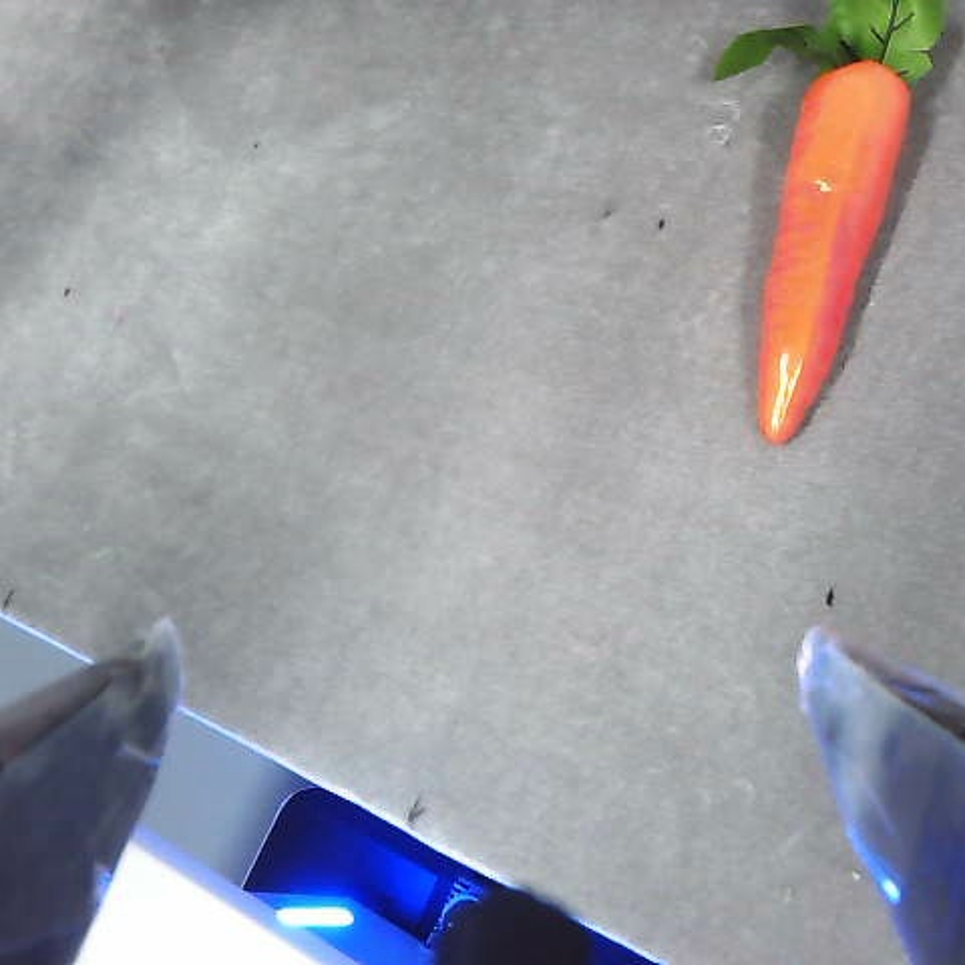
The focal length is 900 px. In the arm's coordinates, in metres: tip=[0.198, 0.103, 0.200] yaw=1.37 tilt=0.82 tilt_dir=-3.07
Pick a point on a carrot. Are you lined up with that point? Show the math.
Carrot: pixel (827, 240)
Where the gripper would land, going straight down: (647, 778)
Gap right in the picture ≈ 0.076 m
Gap up in the picture ≈ 0.174 m
Picture right, in the arm's axes = (cos(yaw), sin(yaw)) = (cos(1.37), sin(1.37)) = (0.199, 0.980)
Picture up, in the arm's axes = (-sin(yaw), cos(yaw)) = (-0.980, 0.199)
Move = gap right × picture right + gap up × picture up = 0.076 × (0.199, 0.980) + 0.174 × (-0.980, 0.199) = (-0.155, 0.109) m
Target = tip + move = (0.198, 0.103) + (-0.155, 0.109) = (0.043, 0.212) m
Length of the move = √((-0.155)² + 0.109²) = 0.189 m
Lined up (within 0.02 m)? 0.189 ≥ 0.02, so no
